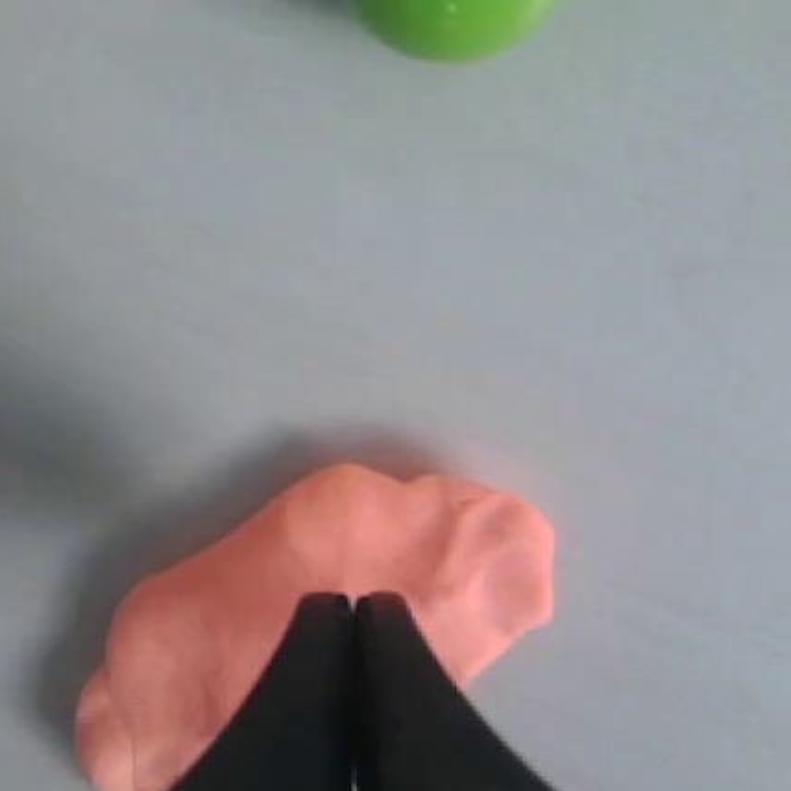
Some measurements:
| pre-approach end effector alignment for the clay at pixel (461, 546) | 0.6in to the right, 0.2in up |
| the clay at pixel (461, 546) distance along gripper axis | 0.8in |
